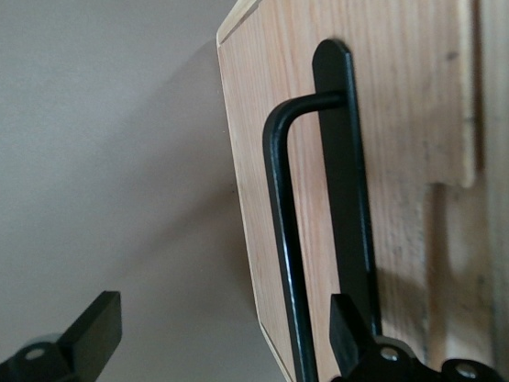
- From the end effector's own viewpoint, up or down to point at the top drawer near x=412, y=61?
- up
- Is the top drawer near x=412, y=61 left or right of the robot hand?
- right
